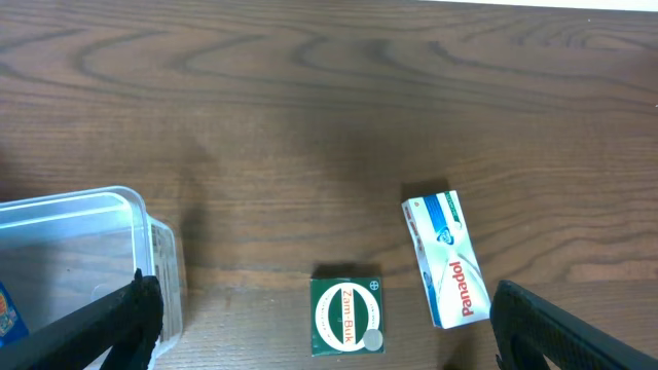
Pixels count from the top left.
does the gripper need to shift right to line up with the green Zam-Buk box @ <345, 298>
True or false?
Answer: true
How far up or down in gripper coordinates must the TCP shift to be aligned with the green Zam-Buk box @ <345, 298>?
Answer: The gripper should go 5.5in down.
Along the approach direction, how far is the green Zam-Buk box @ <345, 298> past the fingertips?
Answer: Close to 5.9in.
